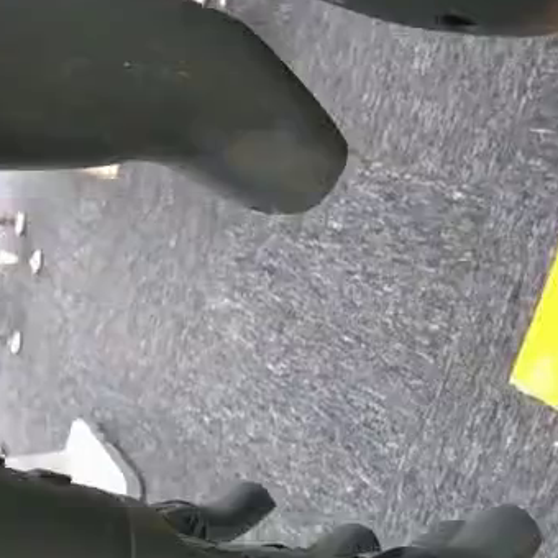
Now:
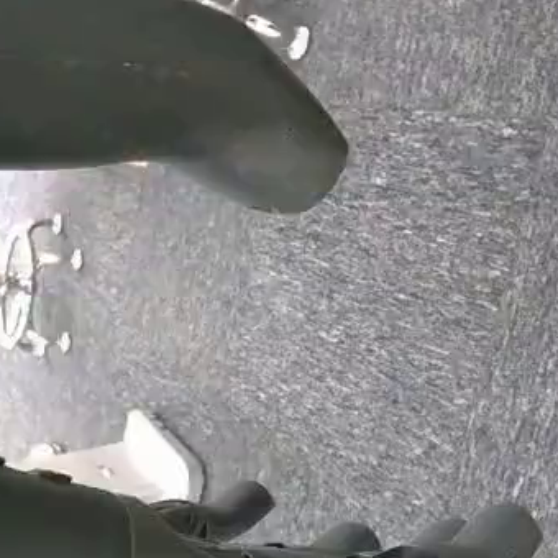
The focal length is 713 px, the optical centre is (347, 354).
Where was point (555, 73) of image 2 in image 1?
[504, 146]
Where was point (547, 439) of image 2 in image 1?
[468, 490]
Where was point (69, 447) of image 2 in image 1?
[11, 450]
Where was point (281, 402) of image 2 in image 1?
[224, 427]
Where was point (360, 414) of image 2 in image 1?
[298, 447]
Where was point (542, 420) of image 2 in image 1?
[465, 472]
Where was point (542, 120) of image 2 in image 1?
[489, 189]
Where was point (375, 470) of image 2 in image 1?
[307, 502]
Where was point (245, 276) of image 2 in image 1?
[199, 300]
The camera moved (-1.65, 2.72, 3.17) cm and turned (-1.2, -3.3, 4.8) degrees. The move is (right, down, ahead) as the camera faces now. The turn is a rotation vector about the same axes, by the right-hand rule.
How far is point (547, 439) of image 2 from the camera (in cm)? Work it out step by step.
In image 1: (468, 490)
Lens distortion: small
Without the rotation = (468, 490) rotated by (1.2, 3.3, -4.8) degrees = (521, 464)
Shift in x = 521 - 547 = -26 px
Pixels from centre = 521 - 347 = 174 px
Depth = (focal length * move right - pixels from centre * move ahead) / shift = (713 * (-1.65) - 174 * 3.17) / (-26) = (-1176.45 - 551.58) / (-26) = -1728.03 / (-26) = 66.5 cm
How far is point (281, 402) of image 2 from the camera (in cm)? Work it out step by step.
In image 1: (224, 427)
Lens distortion: small
Without the rotation = (224, 427) rotated by (1.2, 3.3, -4.8) degrees = (272, 420)
Shift in y = 420 - 402 = 18 px
Pixels from centre = 420 - 354 = 66 px
Depth = (focal length * move down - pixels from centre * move ahead) / shift = (713 * 2.72 - 66 * 3.17) / 18 = (1939.36 - 209.22) / 18 = 1730.14 / 18 = 96.1 cm
